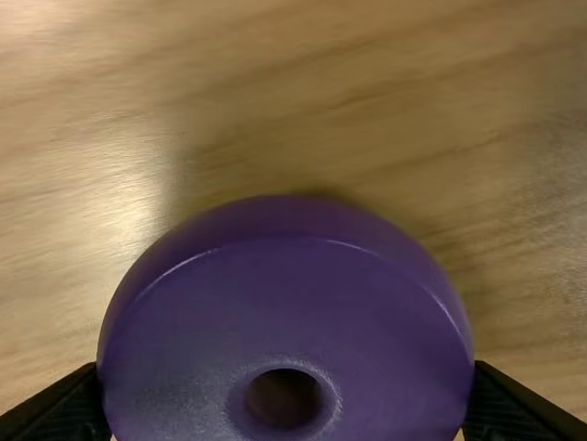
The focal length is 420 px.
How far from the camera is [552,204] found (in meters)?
0.09

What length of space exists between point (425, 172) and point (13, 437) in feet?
0.28

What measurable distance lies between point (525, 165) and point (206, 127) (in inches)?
2.60

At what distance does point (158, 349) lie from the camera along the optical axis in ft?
0.25

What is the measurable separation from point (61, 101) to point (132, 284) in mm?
42

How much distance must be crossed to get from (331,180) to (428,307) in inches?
1.26

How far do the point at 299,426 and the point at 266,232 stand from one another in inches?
1.71

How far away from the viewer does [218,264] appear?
0.07m

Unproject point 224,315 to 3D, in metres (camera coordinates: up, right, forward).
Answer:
(-0.017, -0.012, 0.074)

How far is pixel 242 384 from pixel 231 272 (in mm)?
24

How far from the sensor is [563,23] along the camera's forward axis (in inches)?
3.05

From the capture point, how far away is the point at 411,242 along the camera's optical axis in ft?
0.27

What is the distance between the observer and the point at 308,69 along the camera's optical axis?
82 millimetres

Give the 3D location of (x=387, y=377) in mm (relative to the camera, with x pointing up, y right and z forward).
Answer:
(-30, 18, 79)

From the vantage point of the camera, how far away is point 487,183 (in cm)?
8.9

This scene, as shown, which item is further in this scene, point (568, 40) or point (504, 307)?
point (504, 307)

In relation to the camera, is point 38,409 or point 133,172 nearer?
point 38,409

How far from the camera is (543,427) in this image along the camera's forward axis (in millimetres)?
63

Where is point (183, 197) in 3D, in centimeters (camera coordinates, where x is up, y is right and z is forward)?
(0.5, -2.4, 9.2)

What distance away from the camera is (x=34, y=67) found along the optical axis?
83 mm

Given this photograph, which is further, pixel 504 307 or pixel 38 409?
pixel 504 307
